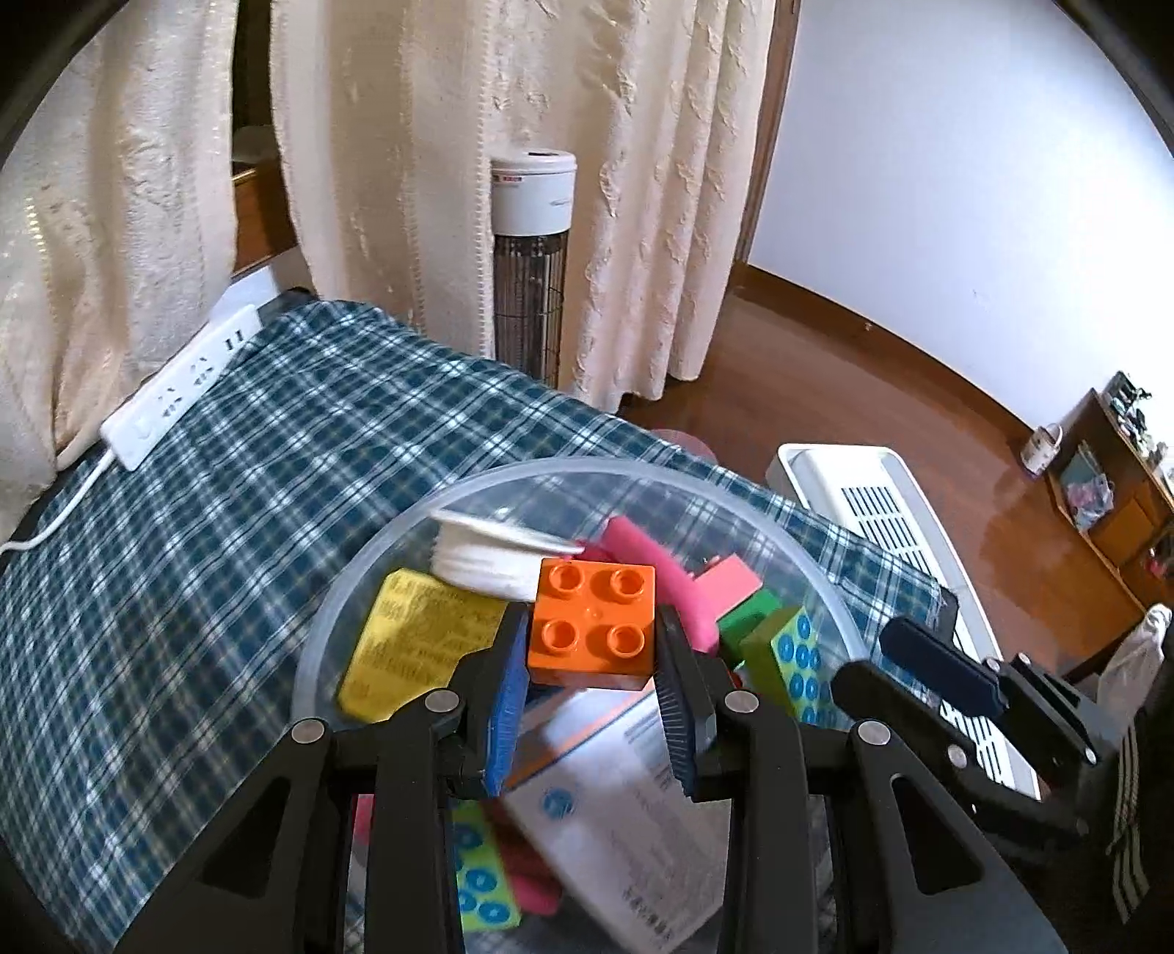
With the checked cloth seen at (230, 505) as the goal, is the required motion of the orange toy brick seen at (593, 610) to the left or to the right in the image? Left.
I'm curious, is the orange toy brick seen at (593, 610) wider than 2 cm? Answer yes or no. Yes.
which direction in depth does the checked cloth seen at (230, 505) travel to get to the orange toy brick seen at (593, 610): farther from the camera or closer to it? Closer.
